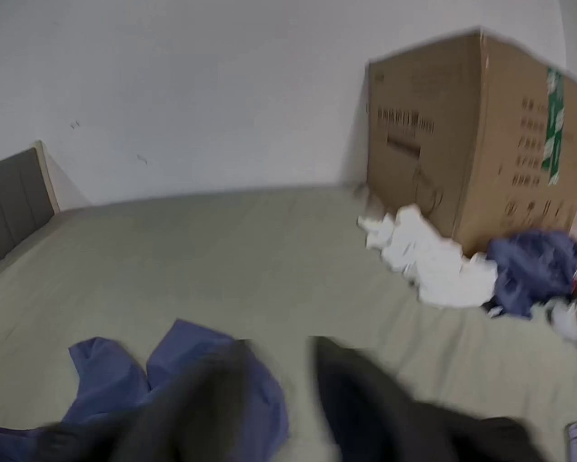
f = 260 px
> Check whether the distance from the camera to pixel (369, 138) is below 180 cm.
yes
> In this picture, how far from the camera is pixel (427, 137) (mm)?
about 537 mm
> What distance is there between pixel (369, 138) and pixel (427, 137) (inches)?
about 16.4 in
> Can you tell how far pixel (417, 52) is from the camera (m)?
about 0.489 m
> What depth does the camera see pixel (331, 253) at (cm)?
about 56.4 cm
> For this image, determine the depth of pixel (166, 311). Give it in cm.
about 41.5 cm
